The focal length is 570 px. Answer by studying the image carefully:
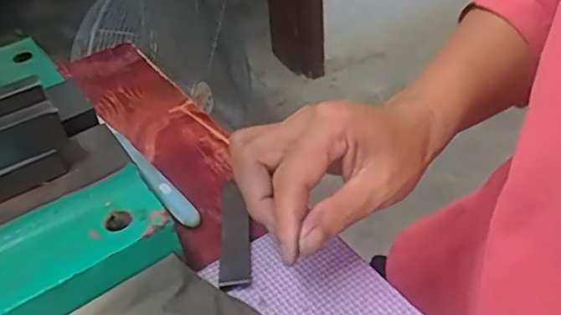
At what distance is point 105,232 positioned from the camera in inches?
12.32

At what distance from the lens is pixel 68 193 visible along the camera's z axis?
32.4 cm

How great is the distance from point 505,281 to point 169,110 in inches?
11.76

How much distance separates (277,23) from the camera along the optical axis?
182.0 cm

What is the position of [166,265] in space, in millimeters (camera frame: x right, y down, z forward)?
(-64, 61, 321)

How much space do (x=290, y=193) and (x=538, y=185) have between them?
0.117 meters

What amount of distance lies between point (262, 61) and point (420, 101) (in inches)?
63.82

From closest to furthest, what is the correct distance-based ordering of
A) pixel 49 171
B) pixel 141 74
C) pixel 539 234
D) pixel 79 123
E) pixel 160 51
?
1. pixel 539 234
2. pixel 49 171
3. pixel 79 123
4. pixel 141 74
5. pixel 160 51

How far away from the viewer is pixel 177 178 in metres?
0.420

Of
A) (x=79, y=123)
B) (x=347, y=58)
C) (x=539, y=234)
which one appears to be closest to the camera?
(x=539, y=234)

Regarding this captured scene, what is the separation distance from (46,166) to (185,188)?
11.2 cm

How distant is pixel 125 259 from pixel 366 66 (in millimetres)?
1766

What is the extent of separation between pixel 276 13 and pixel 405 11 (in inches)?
17.79

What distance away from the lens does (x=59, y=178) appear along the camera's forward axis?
1.074 ft

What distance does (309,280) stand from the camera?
337 mm

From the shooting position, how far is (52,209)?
1.037 ft

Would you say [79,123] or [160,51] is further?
[160,51]

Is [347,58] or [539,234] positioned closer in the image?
[539,234]

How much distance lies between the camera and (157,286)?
1.043 feet

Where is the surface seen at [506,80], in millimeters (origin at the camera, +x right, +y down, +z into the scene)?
(144, -50, 367)

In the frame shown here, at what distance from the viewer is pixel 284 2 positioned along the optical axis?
70.15 inches

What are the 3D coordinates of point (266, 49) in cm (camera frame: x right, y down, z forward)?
(-4.7, -37.3, 197.2)
